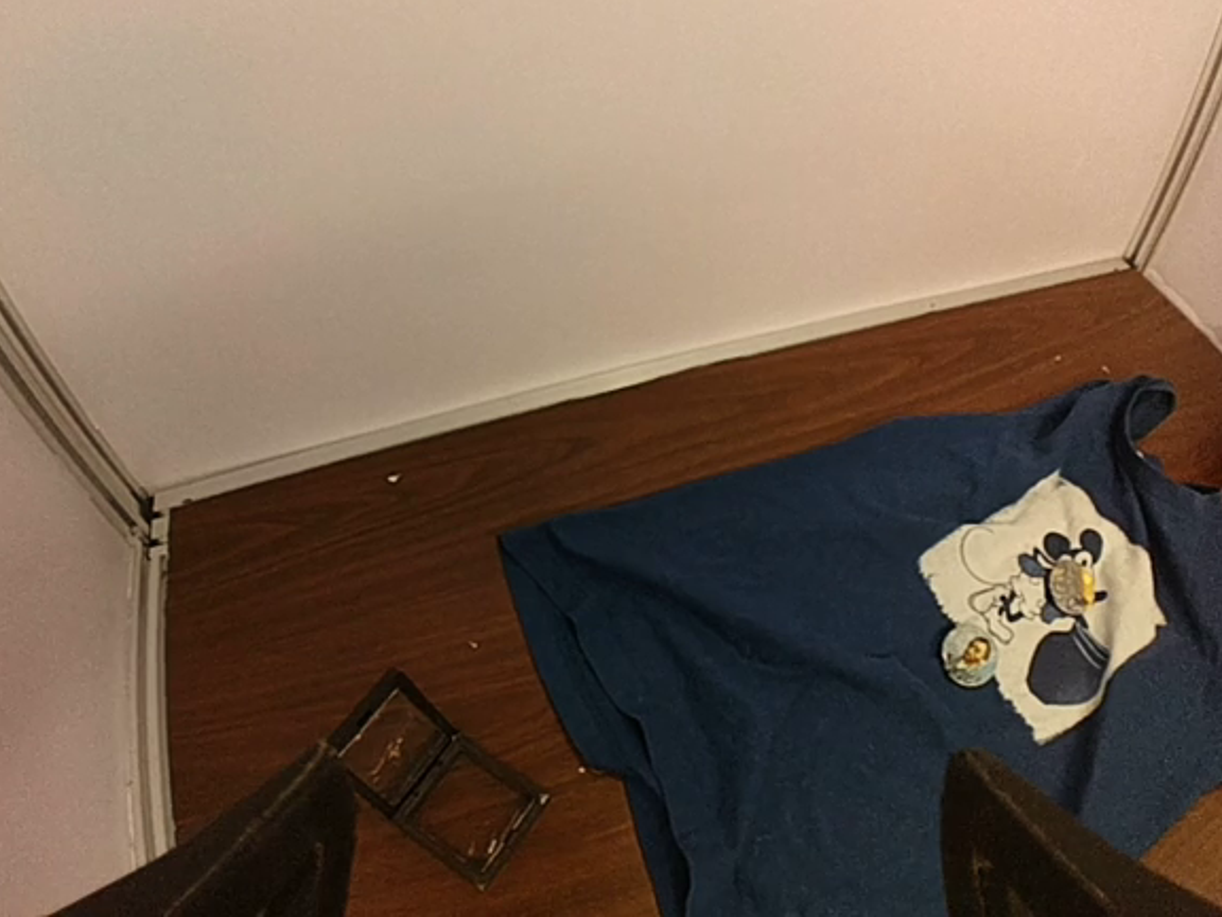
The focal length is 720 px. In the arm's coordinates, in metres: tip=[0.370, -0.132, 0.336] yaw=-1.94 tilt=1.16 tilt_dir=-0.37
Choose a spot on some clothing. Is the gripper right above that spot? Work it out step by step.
Clothing: pixel (737, 631)
Spot straight below the gripper: below the image
Gap right in the image ≈ 0.061 m
Gap up in the image ≈ 0.178 m
Image right, in the arm's axes = (cos(yaw), sin(yaw)) = (cos(-1.94), sin(-1.94)) = (-0.361, -0.933)
Image up, in the arm's axes = (-sin(yaw), cos(yaw)) = (0.933, -0.361)
Move = gap right · image right + gap up · image up = 0.061 · (-0.361, -0.933) + 0.178 · (0.933, -0.361) = (0.144, -0.121) m
Target = tip + move = (0.370, -0.132) + (0.144, -0.121) = (0.514, -0.253) m
Length of the move = √(0.144² + (-0.121)²) = 0.188 m
Lined up (within 0.02 m)? 0.188 ≥ 0.02, so no
